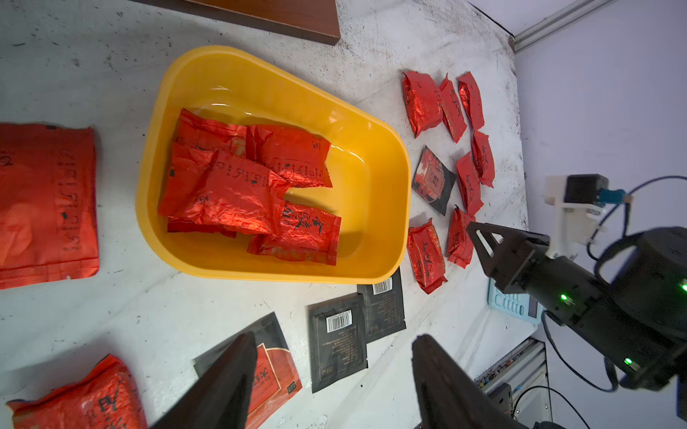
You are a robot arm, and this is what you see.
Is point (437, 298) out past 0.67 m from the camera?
no
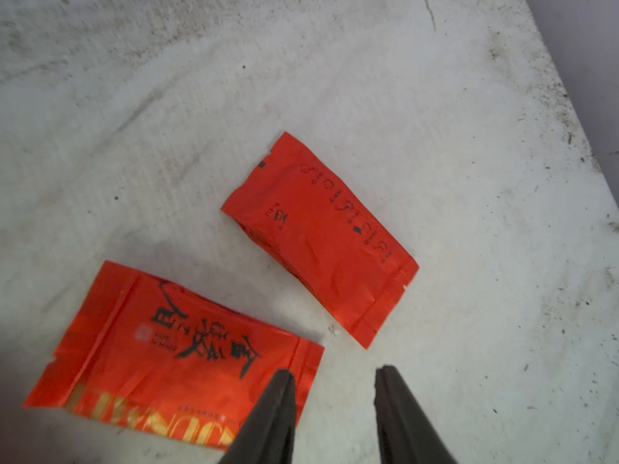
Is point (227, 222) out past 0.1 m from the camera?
yes
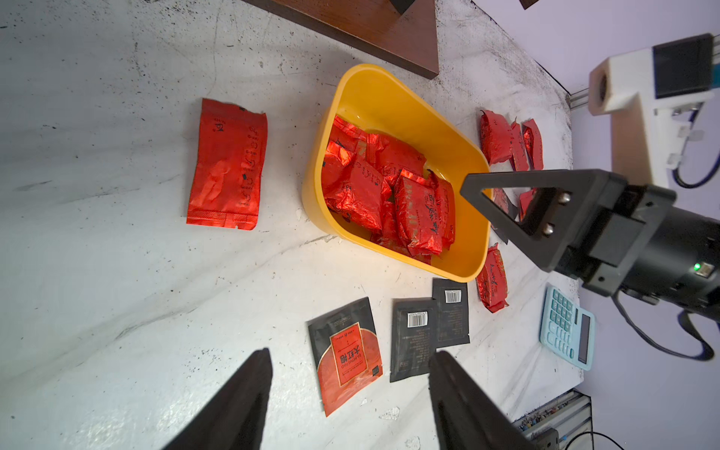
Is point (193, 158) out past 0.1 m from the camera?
yes
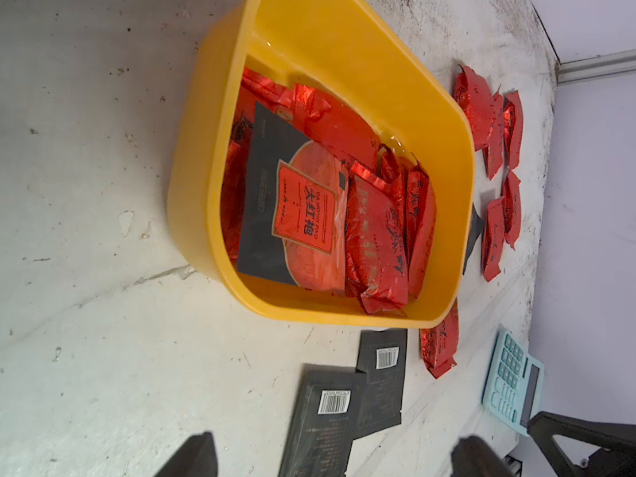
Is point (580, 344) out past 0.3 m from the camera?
yes
